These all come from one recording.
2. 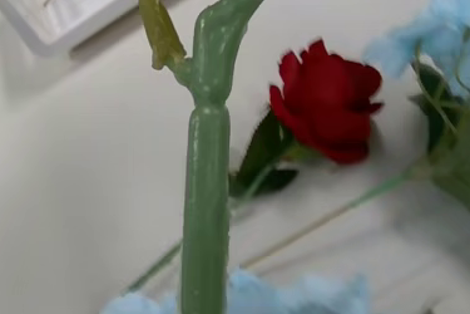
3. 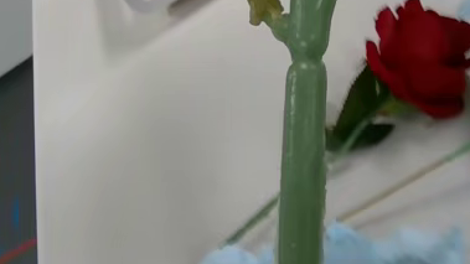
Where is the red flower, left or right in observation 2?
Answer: Right.
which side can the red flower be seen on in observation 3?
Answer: Right.
